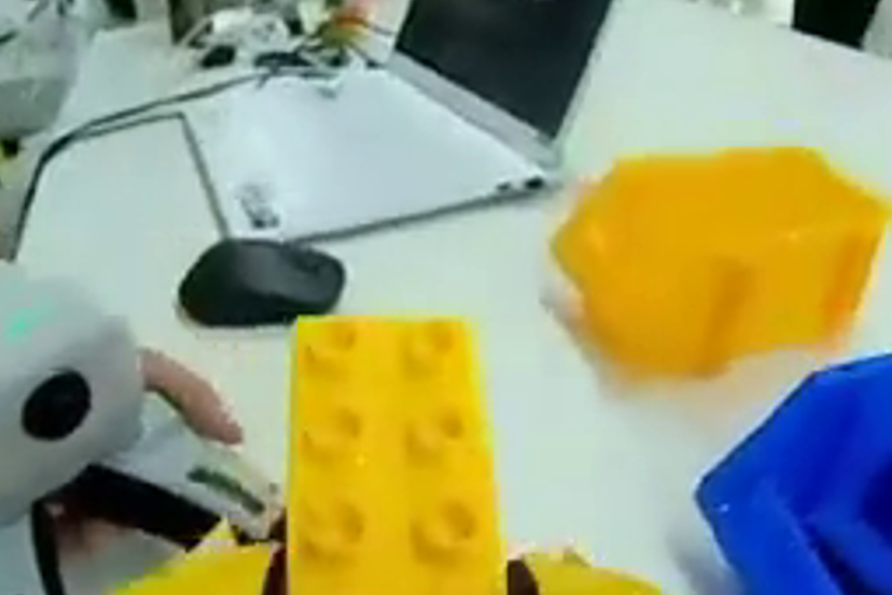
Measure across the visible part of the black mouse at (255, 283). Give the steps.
Real size: about 9.4 cm
Edge pixels: (183, 283), (344, 283)
Size in pixels = 344 - 183 = 161 px
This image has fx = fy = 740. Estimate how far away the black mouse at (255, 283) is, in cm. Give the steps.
Depth = focal length * real size / size in pixels = 740 * 9.4 / 161 = 43.2 cm
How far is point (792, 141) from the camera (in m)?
0.646
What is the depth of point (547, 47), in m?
0.573
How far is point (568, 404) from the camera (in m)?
0.343
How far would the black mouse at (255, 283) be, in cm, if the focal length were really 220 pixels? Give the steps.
Depth = focal length * real size / size in pixels = 220 * 9.4 / 161 = 12.8 cm
